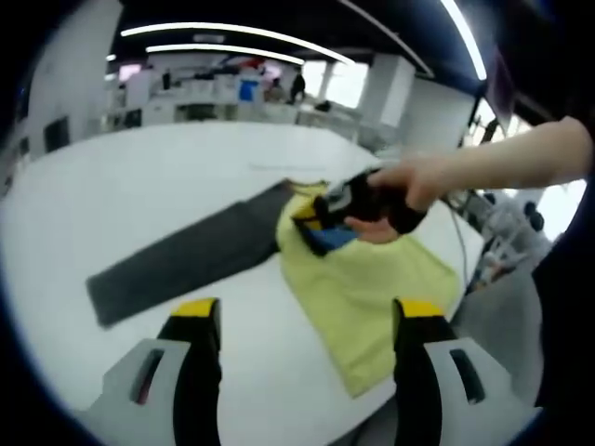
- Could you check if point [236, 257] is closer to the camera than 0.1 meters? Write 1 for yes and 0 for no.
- 0
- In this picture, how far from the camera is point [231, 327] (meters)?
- 0.187 meters
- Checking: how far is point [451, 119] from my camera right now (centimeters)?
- 320.2 centimeters
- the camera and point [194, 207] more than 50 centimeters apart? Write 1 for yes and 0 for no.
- 0
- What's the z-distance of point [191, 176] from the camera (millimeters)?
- 415 millimeters
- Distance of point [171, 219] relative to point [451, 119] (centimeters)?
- 513.8 centimeters
